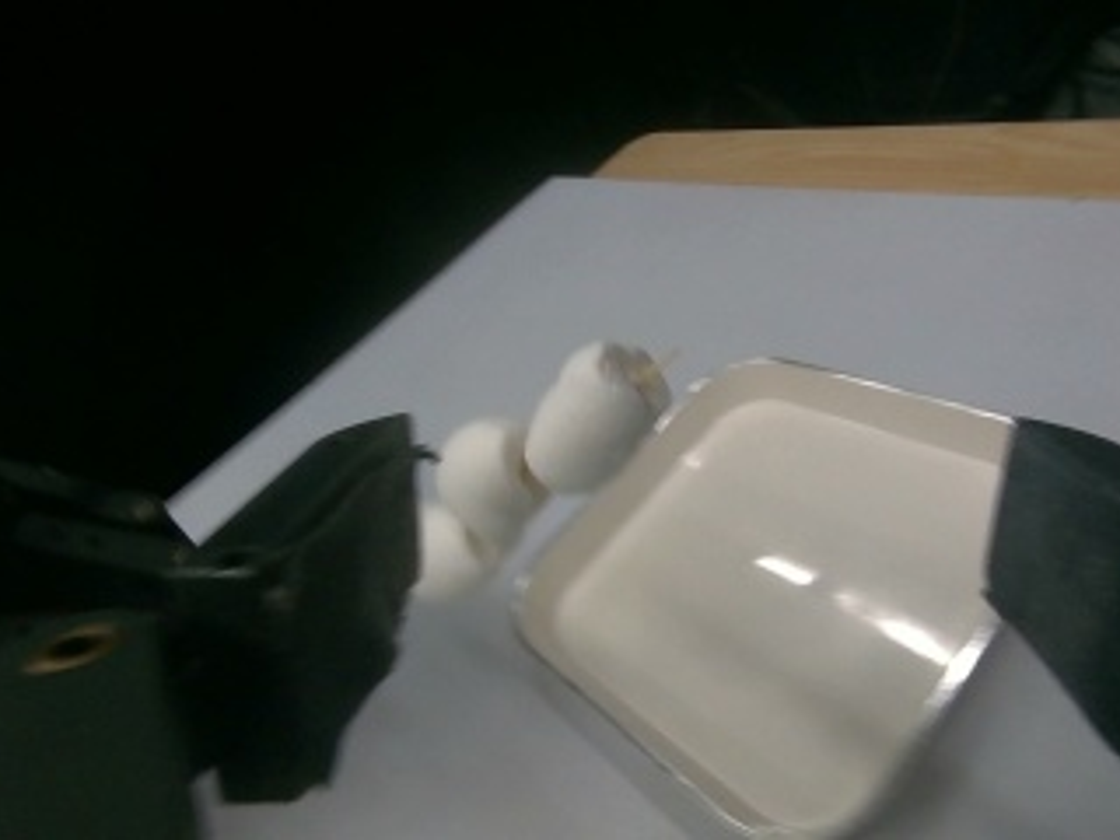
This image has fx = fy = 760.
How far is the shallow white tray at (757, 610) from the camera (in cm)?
24.8
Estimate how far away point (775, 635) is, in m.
0.244
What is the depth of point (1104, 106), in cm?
152.0
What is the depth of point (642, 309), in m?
0.422
